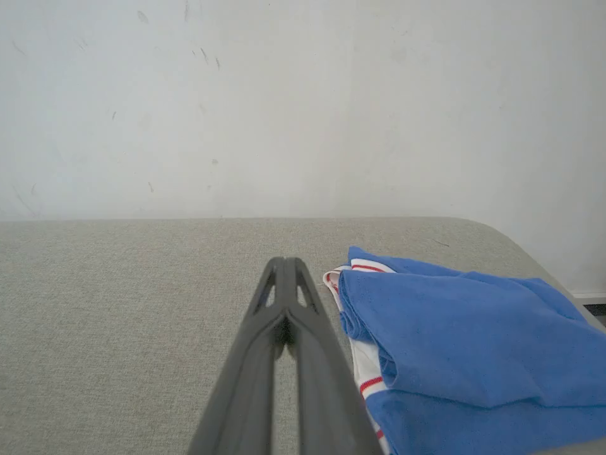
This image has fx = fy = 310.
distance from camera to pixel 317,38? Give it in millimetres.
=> 458
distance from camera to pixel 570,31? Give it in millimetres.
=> 460
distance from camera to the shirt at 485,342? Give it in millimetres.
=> 225
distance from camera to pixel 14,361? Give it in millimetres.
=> 212
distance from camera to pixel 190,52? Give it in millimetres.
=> 459
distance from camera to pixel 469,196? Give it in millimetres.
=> 580
